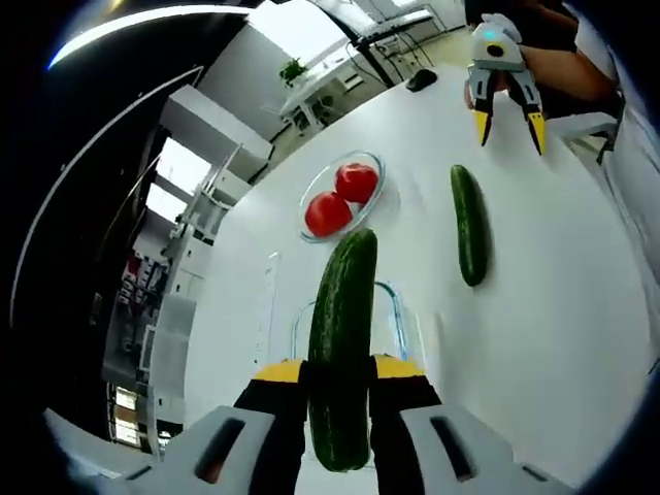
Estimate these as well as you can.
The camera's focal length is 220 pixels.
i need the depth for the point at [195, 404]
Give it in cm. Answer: around 47 cm
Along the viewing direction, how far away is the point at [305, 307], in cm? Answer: around 33 cm
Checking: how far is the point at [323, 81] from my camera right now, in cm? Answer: around 150 cm
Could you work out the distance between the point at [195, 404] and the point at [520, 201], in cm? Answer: around 94 cm
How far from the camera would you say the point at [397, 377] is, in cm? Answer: around 8 cm
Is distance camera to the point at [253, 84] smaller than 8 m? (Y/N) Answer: Y
